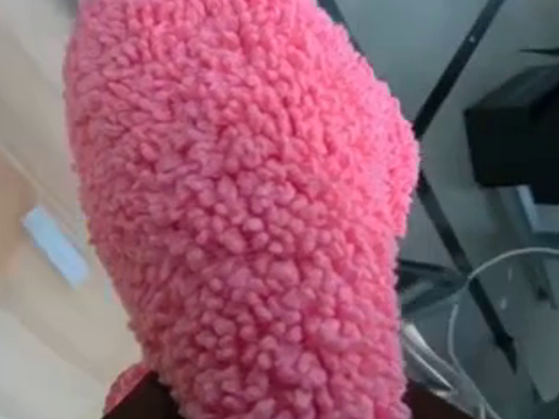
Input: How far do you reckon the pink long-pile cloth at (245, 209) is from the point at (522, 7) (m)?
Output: It's about 2.383 m.
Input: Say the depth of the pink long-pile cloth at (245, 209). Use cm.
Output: Roughly 7.1 cm from the viewpoint.
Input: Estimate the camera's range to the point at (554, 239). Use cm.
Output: Roughly 221.3 cm from the viewpoint.
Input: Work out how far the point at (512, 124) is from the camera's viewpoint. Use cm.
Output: It's 188.1 cm away.
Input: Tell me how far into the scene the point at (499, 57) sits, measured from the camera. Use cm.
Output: It's about 207.7 cm away.
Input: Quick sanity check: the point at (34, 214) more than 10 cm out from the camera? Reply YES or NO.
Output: YES
